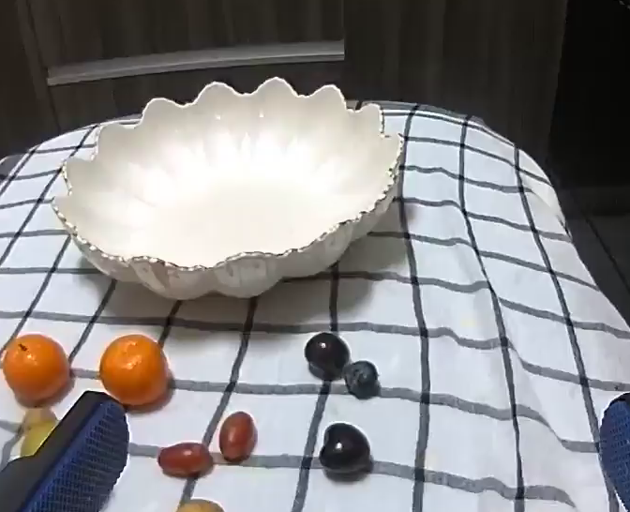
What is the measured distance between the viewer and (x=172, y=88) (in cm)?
104.1

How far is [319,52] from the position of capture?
100.1 centimetres

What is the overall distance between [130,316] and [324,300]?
0.145m

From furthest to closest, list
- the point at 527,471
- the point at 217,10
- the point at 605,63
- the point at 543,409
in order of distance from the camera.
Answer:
the point at 217,10 → the point at 605,63 → the point at 543,409 → the point at 527,471

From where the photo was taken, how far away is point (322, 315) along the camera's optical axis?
0.404 metres

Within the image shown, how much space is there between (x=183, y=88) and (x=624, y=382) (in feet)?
3.070

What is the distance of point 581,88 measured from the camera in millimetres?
887

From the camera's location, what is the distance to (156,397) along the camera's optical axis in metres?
0.344

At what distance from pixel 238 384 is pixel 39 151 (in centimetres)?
43.4

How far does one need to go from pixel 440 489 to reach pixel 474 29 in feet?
2.917

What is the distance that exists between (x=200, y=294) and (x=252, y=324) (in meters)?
0.043

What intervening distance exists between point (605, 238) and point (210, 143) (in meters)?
0.654

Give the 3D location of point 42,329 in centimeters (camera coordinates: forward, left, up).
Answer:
(40.6, 20.9, -5.8)

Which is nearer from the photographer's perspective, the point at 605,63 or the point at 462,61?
the point at 605,63

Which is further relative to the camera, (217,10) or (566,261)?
(217,10)

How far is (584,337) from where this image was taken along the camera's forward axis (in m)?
0.353

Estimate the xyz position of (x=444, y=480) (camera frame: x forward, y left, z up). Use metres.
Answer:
(0.292, -0.068, -0.122)

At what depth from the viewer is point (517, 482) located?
27.3 centimetres

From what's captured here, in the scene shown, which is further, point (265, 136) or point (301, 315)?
point (265, 136)

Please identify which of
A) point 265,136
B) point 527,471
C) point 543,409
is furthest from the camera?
point 265,136

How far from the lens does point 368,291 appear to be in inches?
16.46

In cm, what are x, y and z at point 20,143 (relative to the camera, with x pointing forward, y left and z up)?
(111.6, 63.9, 23.1)

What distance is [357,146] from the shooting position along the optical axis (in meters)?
0.504
